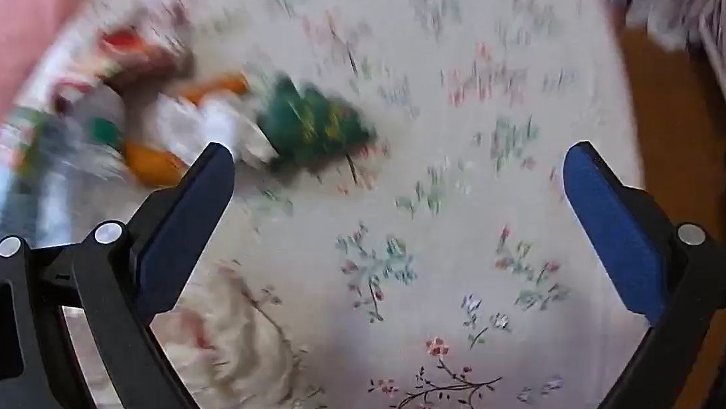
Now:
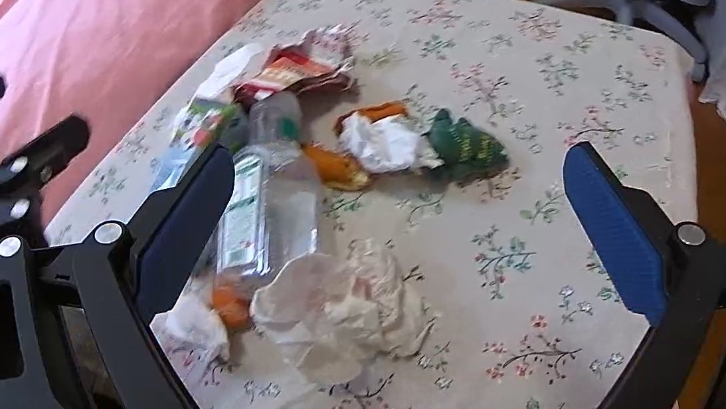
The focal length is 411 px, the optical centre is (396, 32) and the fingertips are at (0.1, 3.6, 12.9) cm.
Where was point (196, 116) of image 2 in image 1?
[12, 131]
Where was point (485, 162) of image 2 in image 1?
[338, 140]
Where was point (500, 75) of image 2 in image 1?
[362, 22]
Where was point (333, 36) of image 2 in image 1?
[162, 9]
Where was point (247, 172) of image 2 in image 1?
[50, 190]
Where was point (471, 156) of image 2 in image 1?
[318, 135]
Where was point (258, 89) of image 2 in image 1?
[70, 88]
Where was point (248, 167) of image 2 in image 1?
[51, 184]
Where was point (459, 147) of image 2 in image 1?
[300, 126]
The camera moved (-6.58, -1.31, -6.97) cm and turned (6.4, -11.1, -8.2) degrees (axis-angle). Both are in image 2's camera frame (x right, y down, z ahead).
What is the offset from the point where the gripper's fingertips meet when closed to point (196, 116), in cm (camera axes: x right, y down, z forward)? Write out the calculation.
In image 1: (12, 131)
Lens distortion: too large to triangulate
Depth by eye ≈ 26.9 cm
Right of the camera ≈ -14.6 cm
Down from the camera ≈ 6.2 cm
From the fingertips = (right, down, depth) − fingertips = (-14.6, 6.2, 26.9) − (0.1, 3.6, 12.9) = (-14.7, 2.6, 14.0) cm
Is that point where the fingertips would close? no
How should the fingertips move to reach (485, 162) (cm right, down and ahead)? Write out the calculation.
In image 1: (338, 140)
Lens distortion: too large to triangulate
Depth by eye ≈ 28.8 cm
Right of the camera ≈ 6.6 cm
Down from the camera ≈ 9.7 cm
From the fingertips = (right, down, depth) − fingertips = (6.6, 9.7, 28.8) − (0.1, 3.6, 12.9) = (6.5, 6.1, 15.9) cm
Is that point where the fingertips would close? no
